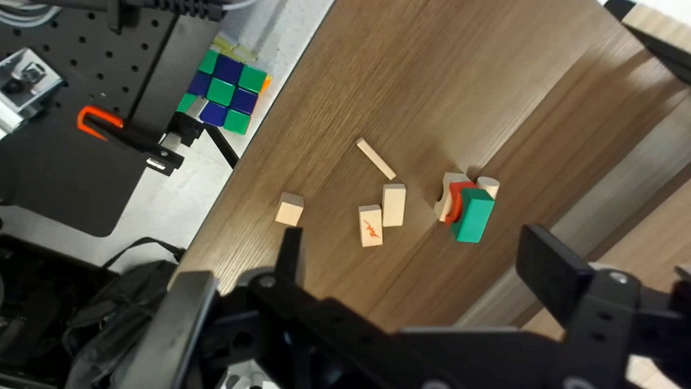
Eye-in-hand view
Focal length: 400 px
Would you say the point at x=383, y=357 sits under 6 inches away from the camera? (yes/no)
Answer:
yes
Compute the depth of the point at x=333, y=295 in camera coordinates. [inches]
Answer:
25.1 inches
How far is it from the point at x=569, y=299 over to the point at x=383, y=357? [inches]
Answer:
3.3 inches
I'd like the distance from the camera to the point at x=416, y=289. [inches]
Answer:
25.7 inches
What is the Euclidean distance between the point at x=539, y=244 and the point at x=416, y=289? [inches]
Answer:
20.8 inches
Guess how far the point at x=611, y=369 is from the lens. [inches]
Answer:
2.9 inches
